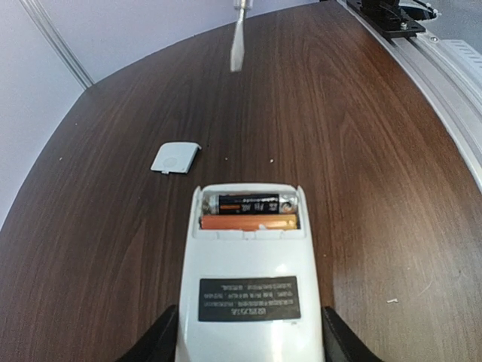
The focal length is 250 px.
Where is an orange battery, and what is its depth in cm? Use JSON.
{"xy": [246, 222], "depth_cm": 11.1}
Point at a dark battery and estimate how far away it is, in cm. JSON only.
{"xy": [253, 204], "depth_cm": 11.9}
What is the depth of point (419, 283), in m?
0.115
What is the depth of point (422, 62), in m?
0.219
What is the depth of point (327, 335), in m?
0.074
